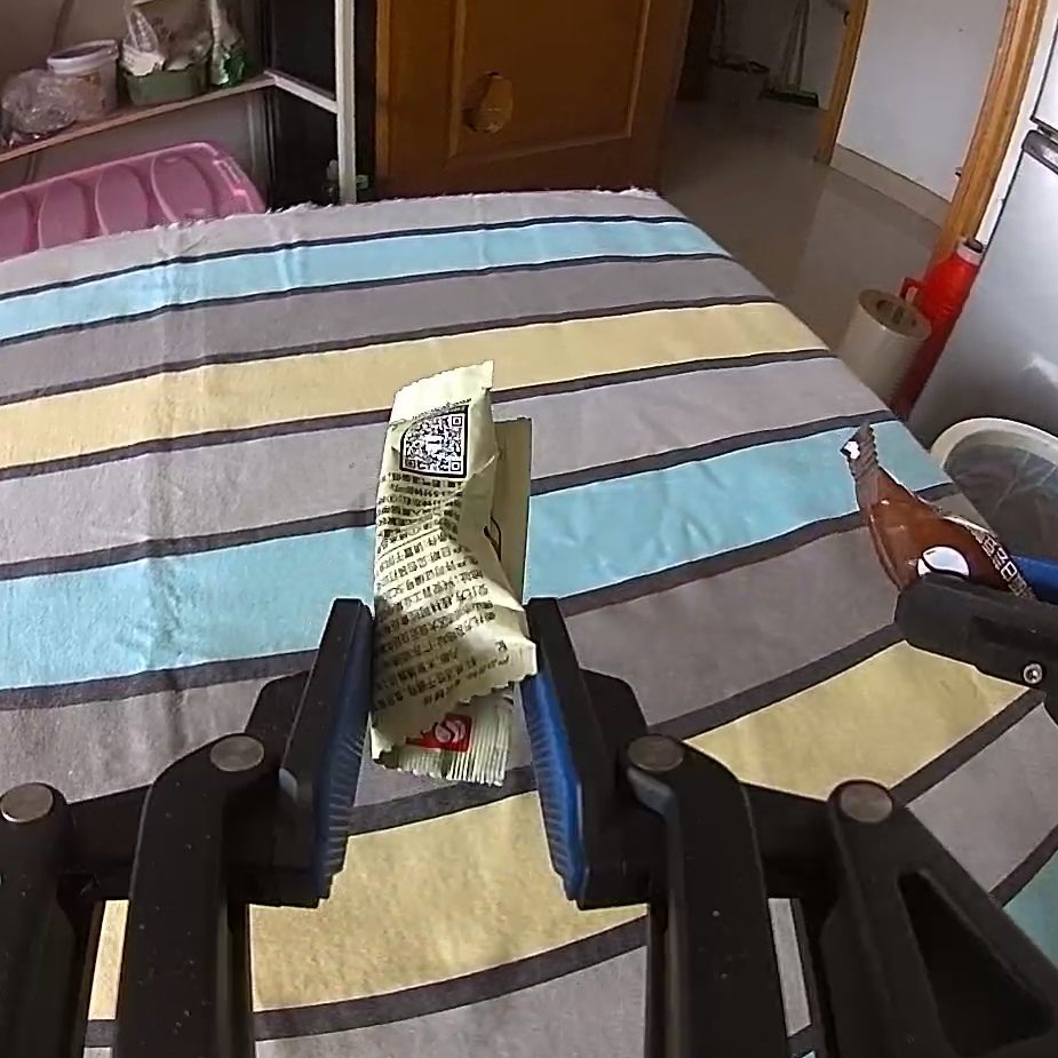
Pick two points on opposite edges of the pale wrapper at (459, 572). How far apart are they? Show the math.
Physical size: about 2.5 cm
Opposite edges: (375, 570), (519, 575)
Size in pixels = sqrt((519 - 375)^2 + (575 - 570)^2) = 144 px
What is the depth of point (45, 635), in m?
0.193
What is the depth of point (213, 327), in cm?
32.0
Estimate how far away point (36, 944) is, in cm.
4.5
